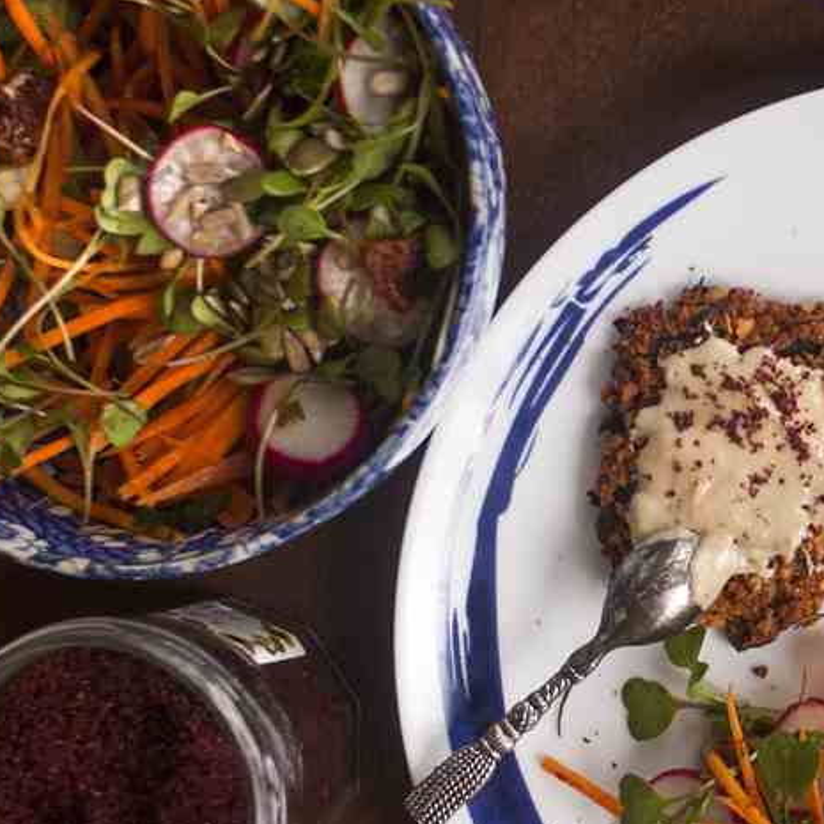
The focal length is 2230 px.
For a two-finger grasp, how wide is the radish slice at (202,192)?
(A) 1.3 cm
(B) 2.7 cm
B
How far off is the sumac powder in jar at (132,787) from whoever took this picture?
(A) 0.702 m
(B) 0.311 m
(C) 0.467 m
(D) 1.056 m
C
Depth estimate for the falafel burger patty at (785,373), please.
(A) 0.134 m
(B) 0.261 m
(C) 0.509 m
C
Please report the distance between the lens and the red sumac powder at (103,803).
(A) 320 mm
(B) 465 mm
B
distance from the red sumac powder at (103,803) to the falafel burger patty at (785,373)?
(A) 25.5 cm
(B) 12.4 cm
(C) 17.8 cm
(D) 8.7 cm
C
